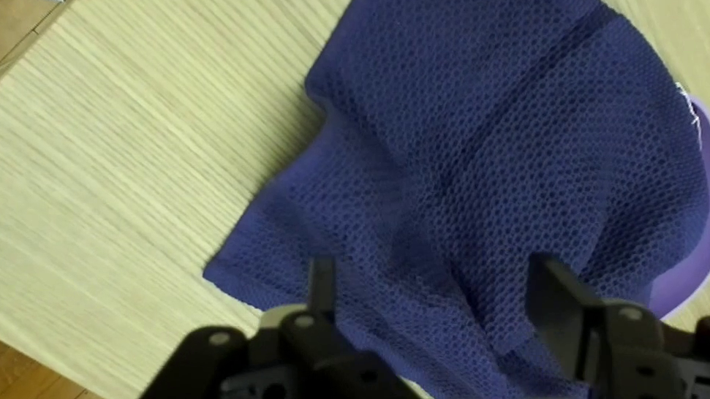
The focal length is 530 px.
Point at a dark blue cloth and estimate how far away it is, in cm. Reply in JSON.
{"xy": [504, 145], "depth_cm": 31.6}
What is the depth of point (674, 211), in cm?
32.4
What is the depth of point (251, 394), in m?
0.112
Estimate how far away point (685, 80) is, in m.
0.361
